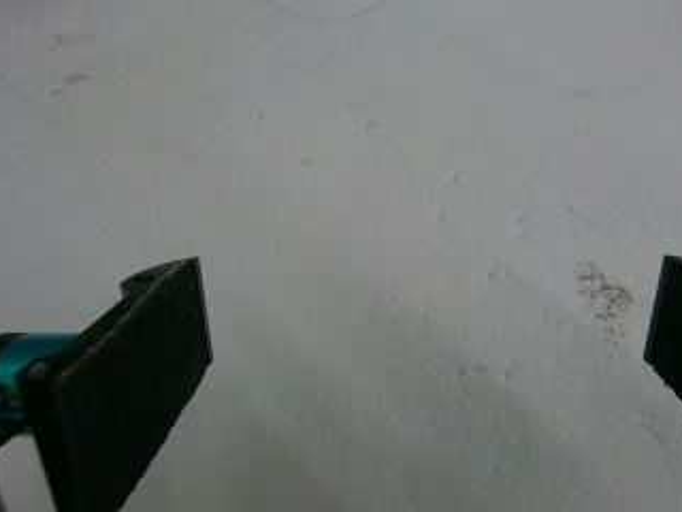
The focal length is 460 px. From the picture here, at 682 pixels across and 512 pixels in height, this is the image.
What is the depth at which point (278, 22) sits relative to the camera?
0.229 meters

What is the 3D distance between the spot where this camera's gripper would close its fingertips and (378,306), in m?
0.032

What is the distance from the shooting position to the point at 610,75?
0.675 ft

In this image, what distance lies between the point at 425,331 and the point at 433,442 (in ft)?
0.103

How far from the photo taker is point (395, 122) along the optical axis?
18.8cm

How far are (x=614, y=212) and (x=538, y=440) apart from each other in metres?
0.091

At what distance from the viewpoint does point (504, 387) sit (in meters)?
0.126

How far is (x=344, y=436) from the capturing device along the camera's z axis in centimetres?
12.0

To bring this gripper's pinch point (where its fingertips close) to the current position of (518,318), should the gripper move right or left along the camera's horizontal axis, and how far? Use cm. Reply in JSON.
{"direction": "right", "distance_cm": 3.7}

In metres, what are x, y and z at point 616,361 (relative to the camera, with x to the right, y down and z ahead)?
(0.081, 0.031, 0.129)

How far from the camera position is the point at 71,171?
0.174 meters

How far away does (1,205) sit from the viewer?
16.5 cm

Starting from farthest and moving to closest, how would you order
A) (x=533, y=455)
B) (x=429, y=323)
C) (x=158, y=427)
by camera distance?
(x=429, y=323) → (x=533, y=455) → (x=158, y=427)

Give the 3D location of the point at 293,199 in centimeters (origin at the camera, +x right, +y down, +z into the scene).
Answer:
(-1.7, -2.0, 16.6)

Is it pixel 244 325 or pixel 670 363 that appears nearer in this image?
pixel 670 363

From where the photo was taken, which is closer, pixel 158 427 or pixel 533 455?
pixel 158 427

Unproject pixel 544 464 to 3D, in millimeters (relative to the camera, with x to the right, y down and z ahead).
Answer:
(52, 53, 115)

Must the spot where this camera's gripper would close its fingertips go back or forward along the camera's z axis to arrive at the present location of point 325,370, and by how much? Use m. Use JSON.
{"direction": "forward", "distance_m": 0.019}

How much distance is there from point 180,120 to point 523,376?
15.8cm

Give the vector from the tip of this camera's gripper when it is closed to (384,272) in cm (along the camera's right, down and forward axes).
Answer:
(-0.3, -0.1, 3.7)

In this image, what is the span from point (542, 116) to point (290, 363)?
14.6 cm

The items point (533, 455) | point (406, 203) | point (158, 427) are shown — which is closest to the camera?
point (158, 427)

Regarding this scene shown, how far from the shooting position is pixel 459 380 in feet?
0.418

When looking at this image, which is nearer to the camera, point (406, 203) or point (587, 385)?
point (587, 385)

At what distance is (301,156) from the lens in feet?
0.581

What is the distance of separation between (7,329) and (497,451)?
14.0 centimetres

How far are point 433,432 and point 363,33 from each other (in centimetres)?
18.7
